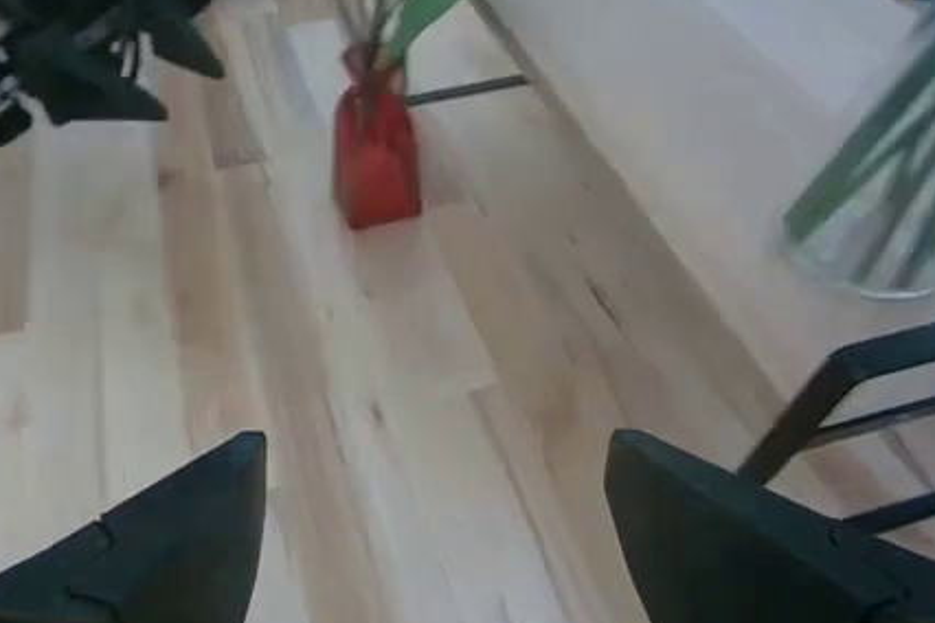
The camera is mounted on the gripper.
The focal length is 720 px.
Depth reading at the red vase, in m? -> 0.444
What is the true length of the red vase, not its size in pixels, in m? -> 0.102
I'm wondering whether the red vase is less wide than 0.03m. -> No.
